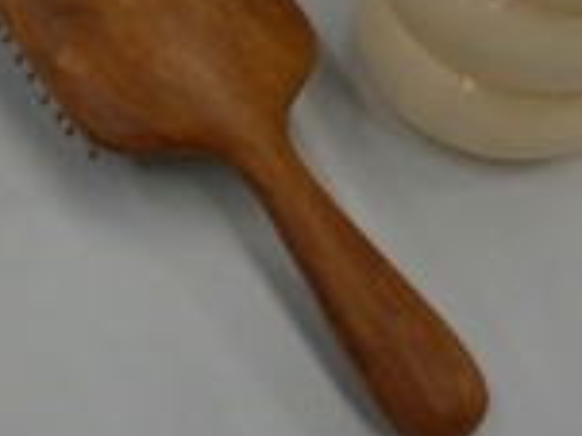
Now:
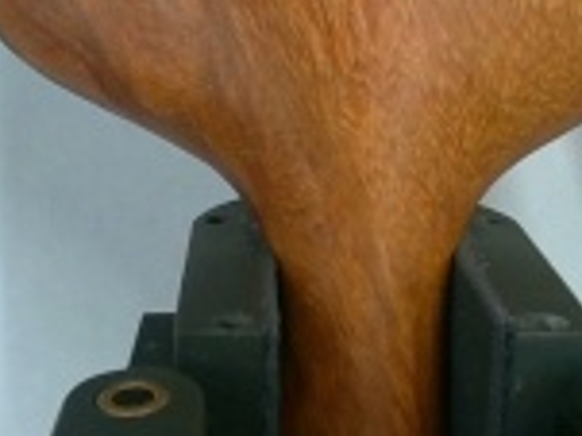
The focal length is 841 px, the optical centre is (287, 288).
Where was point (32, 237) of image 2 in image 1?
[27, 153]
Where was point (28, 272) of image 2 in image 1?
[28, 168]
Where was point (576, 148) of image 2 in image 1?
[309, 92]
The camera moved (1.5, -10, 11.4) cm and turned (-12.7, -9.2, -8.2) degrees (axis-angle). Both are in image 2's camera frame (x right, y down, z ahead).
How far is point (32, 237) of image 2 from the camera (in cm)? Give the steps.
Match in image 1: (27, 153)
Lens distortion: small
Corrected for the turn = (27, 153) rotated by (12.7, 9.2, 8.2) degrees = (193, -68)
Shift in y = -68 - 237 = -305 px
Pixels from centre = -68 - 288 = -356 px
Depth = (focal length × move down - pixels from centre × move ahead) / shift = (841 × (-10) - (-356) × 11.4) / (-305) = (-8410 - (-4058.4)) / (-305) = -4351.6 / (-305) = 14.3 cm
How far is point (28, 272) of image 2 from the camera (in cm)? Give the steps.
Match in image 1: (28, 168)
Lens distortion: small
Corrected for the turn = (28, 168) rotated by (12.7, 9.2, 8.2) degrees = (192, -52)
Shift in y = -52 - 272 = -324 px
Pixels from centre = -52 - 288 = -340 px
Depth = (focal length × move down - pixels from centre × move ahead) / shift = (841 × (-10) - (-340) × 11.4) / (-324) = (-8410 - (-3876)) / (-324) = -4534 / (-324) = 14.0 cm
